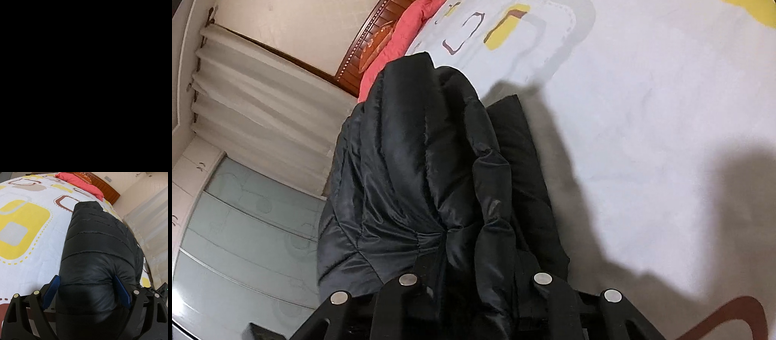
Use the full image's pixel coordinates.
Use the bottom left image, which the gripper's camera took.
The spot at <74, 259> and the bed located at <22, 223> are 16.2 cm apart.
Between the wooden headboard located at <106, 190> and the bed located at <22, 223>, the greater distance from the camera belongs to the wooden headboard.
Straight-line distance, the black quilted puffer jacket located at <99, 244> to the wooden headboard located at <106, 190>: 179.2 cm.
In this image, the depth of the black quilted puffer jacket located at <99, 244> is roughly 12.8 cm.
